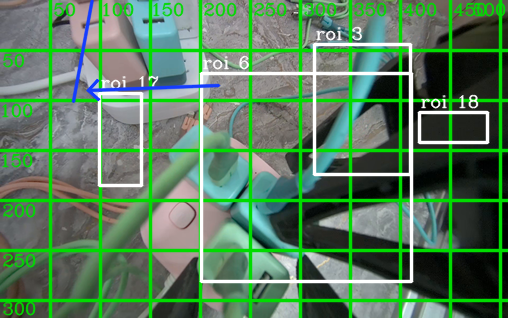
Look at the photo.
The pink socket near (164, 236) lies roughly 5.2 cm from the fingertips.
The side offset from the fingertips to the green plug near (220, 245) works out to 1.3 cm left.
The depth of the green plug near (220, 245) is 8.0 cm.
